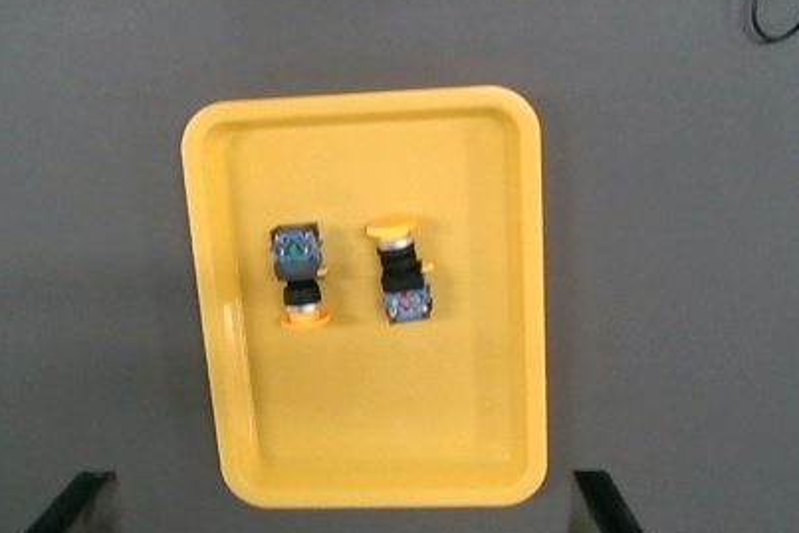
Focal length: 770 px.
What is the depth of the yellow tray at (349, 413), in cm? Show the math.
Real size ≈ 33.7 cm
Edges: (360, 94), (369, 506)
Size in pixels = √((369 − 360)² + (506 − 94)²) = 412 px
Distance from the camera = focal length × real size ÷ size in pixels = 770 × 33.7 ÷ 412 = 63.0 cm
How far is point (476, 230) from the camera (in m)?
0.600
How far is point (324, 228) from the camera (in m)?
0.611
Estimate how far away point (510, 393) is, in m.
0.626
